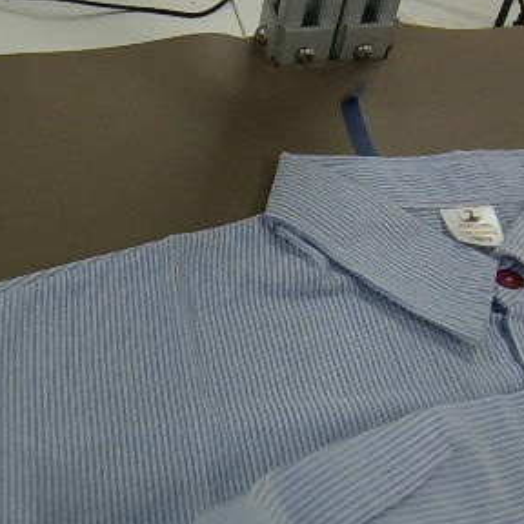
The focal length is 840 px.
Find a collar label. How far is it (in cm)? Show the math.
Pixel: (472, 224)
Opposite edges: (446, 226), (499, 226)
Size in pixels = 499 - 446 = 53 px
Actual size: about 2.6 cm
Distance = focal length * actual size / size in pixels = 840 * 2.6 / 53 = 41.2 cm
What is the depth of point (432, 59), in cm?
46.2
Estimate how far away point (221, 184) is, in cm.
39.8
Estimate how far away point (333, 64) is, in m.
0.451
